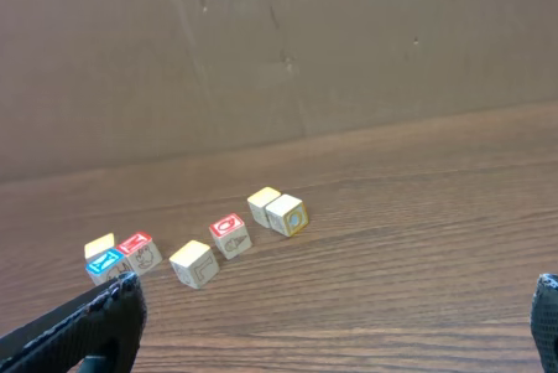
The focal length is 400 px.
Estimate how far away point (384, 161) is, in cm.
53.1
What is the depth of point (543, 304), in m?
0.09
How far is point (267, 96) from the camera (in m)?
0.64
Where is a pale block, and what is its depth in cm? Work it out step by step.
Pixel: (194, 263)
Opposite edges: (178, 278), (211, 251)
Size in pixels = √((211 − 178)² + (278 − 251)²) = 43 px
True size ≈ 4.0 cm
Distance from the camera = focal length × true size / size in pixels = 400 × 4.0 / 43 = 37.2 cm
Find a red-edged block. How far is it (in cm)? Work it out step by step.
Pixel: (139, 249)
Opposite edges: (130, 237), (151, 267)
Size in pixels = √((151 − 130)² + (267 − 237)²) = 37 px
True size ≈ 4.0 cm
Distance from the camera = focal length × true size / size in pixels = 400 × 4.0 / 37 = 43.2 cm
